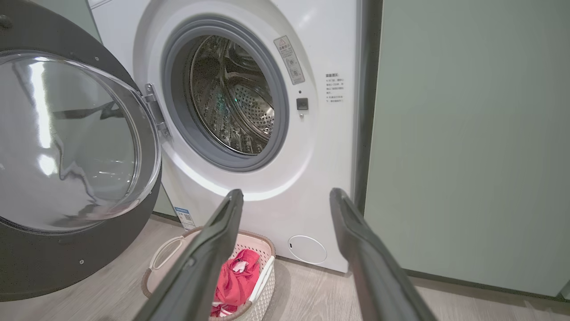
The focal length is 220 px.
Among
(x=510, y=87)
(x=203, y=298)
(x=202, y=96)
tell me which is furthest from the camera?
(x=202, y=96)

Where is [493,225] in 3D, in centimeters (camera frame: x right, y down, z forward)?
(40.4, 9.1, 40.9)

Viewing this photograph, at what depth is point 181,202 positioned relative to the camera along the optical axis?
0.742 meters

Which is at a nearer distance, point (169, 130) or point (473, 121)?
point (473, 121)

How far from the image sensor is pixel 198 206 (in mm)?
716

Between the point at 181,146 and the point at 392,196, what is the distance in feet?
1.868

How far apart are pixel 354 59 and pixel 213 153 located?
16.80 inches

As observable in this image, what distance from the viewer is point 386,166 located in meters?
0.427

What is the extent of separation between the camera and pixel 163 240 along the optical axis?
2.838ft

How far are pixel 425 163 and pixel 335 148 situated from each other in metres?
0.164

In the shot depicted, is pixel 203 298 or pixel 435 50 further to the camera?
pixel 435 50

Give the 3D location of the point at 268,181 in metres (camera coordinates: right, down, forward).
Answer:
(-0.043, 0.007, 0.565)

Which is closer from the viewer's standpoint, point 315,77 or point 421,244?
point 315,77

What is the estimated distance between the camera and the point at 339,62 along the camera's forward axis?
354 mm

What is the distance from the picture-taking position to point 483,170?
368mm

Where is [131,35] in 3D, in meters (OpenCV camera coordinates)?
(-0.351, -0.327, 0.480)

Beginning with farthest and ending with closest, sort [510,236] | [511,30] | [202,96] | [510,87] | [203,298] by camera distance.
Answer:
[202,96], [510,236], [510,87], [511,30], [203,298]

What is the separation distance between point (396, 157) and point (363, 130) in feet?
0.265

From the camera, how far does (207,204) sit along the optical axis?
687mm

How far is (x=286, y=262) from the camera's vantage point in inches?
27.69

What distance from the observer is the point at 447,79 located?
32.3 cm

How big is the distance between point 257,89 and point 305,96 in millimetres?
150

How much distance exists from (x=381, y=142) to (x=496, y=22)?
221 mm
